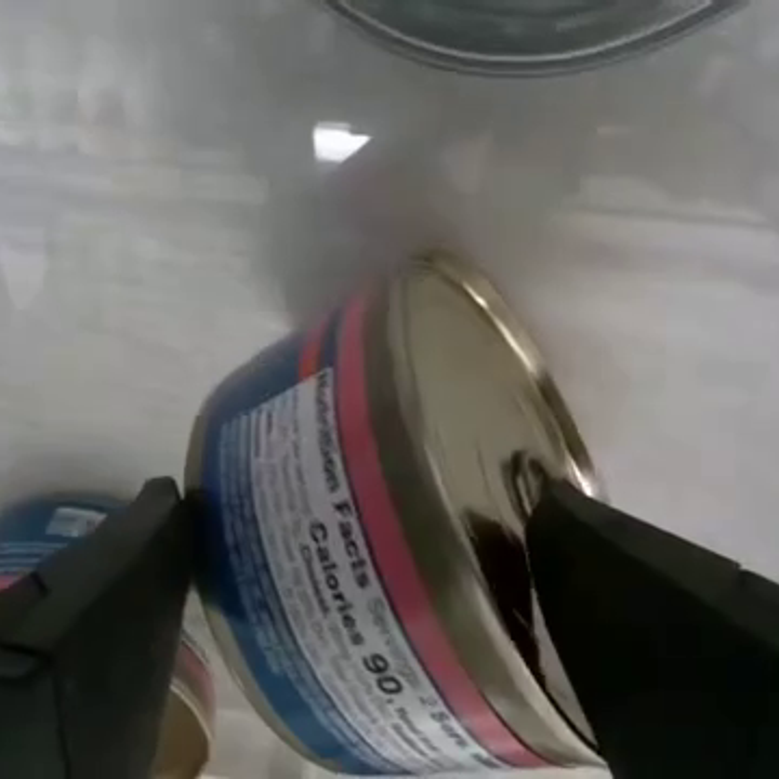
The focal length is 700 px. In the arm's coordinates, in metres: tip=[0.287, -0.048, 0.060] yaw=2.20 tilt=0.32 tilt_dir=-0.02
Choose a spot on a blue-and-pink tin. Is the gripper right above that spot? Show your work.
Blue-and-pink tin: at (349, 585)
Going straight down, the gripper lands at: (357, 519)
Offset right in the picture ~ 0.002 m
Offset up in the picture ~ 0.008 m (measured in the arm's xy plane; from this camera angle, the point appears below the landing spot)
Picture right, in the arm's axes = (cos(yaw), sin(yaw)) = (cos(2.20), sin(2.20)) = (-0.589, 0.808)
Picture up, in the arm's axes = (-sin(yaw), cos(yaw)) = (-0.808, -0.589)
Move = offset right * picture right + offset up * picture up = 0.002 * (-0.589, 0.808) + 0.008 * (-0.808, -0.589) = (-0.008, -0.003) m
New position = tip + move = (0.287, -0.048) + (-0.008, -0.003) = (0.279, -0.051) m
Length of the move = sqrt((-0.008)**2 + (-0.003)**2) = 0.009 m
Lined up (within 0.02 m)? 0.009 < 0.02, so yes
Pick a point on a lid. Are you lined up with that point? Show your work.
Lid: at (461, 433)
Going straight down, the gripper lands at: (357, 519)
Offset right in the picture ~ 0.015 m
Offset up in the picture ~ 0.017 m
Picture right, in the arm's axes = (cos(yaw), sin(yaw)) = (cos(2.20), sin(2.20)) = (-0.589, 0.808)
Picture up, in the arm's axes = (-sin(yaw), cos(yaw)) = (-0.808, -0.589)
Move = offset right * picture right + offset up * picture up = 0.015 * (-0.589, 0.808) + 0.017 * (-0.808, -0.589) = (-0.023, 0.002) m
New position = tip + move = (0.287, -0.048) + (-0.023, 0.002) = (0.264, -0.046) m
Length of the move = sqrt((-0.023)**2 + 0.002**2) = 0.023 m
Lined up (within 0.02 m)? 0.023 >= 0.02, so no
